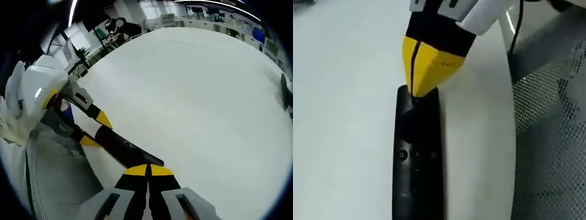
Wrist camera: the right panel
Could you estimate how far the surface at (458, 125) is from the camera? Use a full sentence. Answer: The depth of the surface at (458, 125) is 16.1 centimeters.
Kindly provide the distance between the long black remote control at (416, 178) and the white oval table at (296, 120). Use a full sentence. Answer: The actual distance between the long black remote control at (416, 178) and the white oval table at (296, 120) is close to 14.7 centimeters.
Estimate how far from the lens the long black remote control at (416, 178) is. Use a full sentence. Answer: The range from the camera to the long black remote control at (416, 178) is 12.0 centimeters.
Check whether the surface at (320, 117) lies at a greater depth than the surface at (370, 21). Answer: no
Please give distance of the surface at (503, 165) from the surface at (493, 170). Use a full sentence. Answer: The Euclidean distance from the surface at (503, 165) to the surface at (493, 170) measures 1.1 centimeters.
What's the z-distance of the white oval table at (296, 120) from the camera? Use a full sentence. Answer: The depth of the white oval table at (296, 120) is 14.4 centimeters.
